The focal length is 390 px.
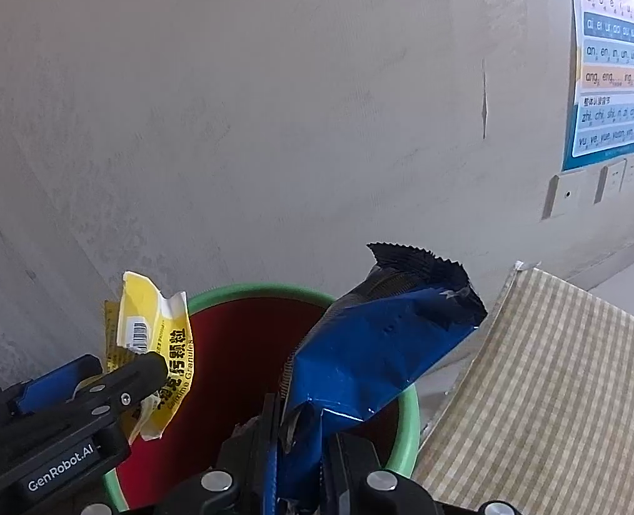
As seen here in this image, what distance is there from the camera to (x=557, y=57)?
1.393ft

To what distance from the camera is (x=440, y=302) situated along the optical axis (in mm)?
101

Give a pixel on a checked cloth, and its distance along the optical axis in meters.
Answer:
(602, 424), 0.207 meters

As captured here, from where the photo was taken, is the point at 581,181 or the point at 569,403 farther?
the point at 581,181

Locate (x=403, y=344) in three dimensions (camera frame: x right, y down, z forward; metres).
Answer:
(0.023, 0.022, 0.097)

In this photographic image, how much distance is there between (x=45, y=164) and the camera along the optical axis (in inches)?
12.16

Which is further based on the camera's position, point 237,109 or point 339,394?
point 237,109

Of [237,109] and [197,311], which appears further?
[237,109]

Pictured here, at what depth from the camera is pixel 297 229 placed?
0.466m

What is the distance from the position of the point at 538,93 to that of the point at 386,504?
577 mm

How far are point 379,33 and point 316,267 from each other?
30.5 cm

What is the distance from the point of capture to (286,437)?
0.088m

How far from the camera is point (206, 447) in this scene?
0.373 metres

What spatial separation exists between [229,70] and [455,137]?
0.948 ft

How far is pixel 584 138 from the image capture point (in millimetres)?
534

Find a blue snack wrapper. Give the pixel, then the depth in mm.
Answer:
[366, 360], 98 mm

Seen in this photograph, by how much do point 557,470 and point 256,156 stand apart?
389 mm

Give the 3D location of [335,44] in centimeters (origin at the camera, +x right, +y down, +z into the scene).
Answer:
(2.2, -21.7, 34.6)

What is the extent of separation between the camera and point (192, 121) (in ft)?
1.141
